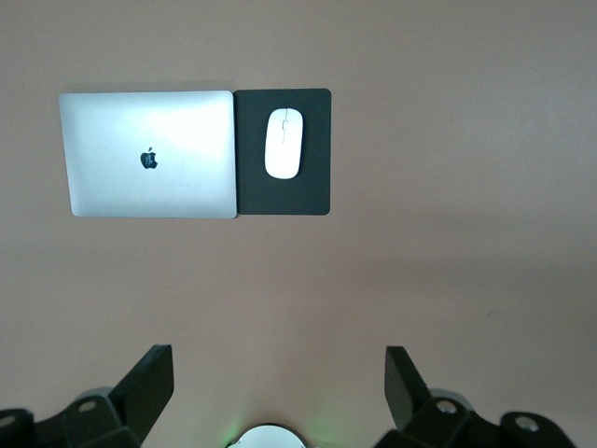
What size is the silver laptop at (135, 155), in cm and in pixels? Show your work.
True size ≈ 30.2 cm
Edge pixels: (65, 157), (234, 154)
Size in pixels = √((234 − 65)² + (157 − 154)²) = 169 px
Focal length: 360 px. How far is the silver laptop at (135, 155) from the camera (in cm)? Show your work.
Depth = focal length × true size / size in pixels = 360 × 30.2 / 169 = 64.3 cm
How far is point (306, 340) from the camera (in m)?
0.67
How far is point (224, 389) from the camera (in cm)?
70.2
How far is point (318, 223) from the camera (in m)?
0.63
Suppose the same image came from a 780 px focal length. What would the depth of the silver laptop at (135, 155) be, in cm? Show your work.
Depth = focal length × true size / size in pixels = 780 × 30.2 / 169 = 139.4 cm
